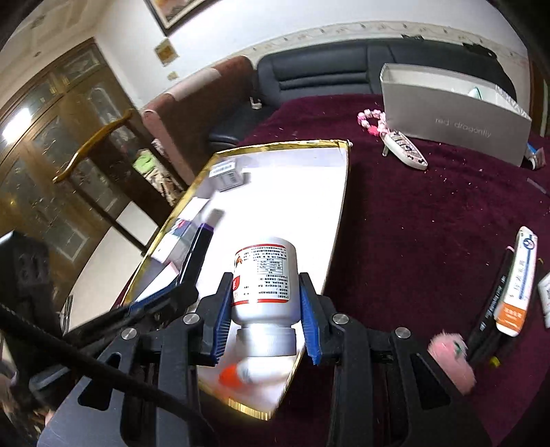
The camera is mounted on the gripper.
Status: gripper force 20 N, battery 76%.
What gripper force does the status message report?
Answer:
The reported gripper force is 20 N.
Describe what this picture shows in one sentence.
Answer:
A black gripper with blue-grey fingers holds a white bottle over a shallow box on a table with a dark maroon cover, with various small items and a dark sofa beyond.
For the point at pixel [404, 148] and point [141, 108], whose distance to the camera is larger?
Answer:
point [141, 108]
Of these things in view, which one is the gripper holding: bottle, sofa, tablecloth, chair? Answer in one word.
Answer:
Bottle
please estimate depth for the point at pixel [237, 373]
Answer:
5.6 inches
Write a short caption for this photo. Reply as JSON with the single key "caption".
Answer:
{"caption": "A gripper holding a white bottle above a table covered in dark maroon cloth"}
Need depth of the white pill bottle at pixel [263, 275] from the camera.
Answer:
3.8 inches
